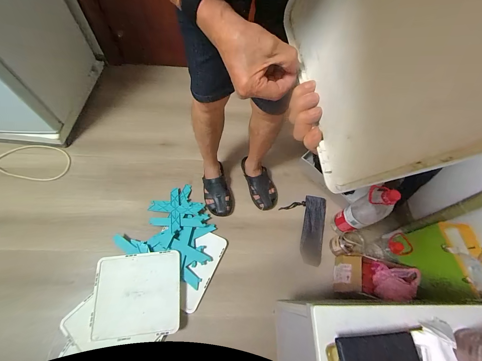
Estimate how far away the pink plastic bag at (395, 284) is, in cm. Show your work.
Edge pixels: (372, 280), (420, 280)
Actual span ≈ 14.8 cm
Span in pixels = 420 − 372 = 48 px
Focal length ≈ 220 px
Depth = focal length × actual span / span in pixels = 220 × 14.8 / 48 = 67.8 cm
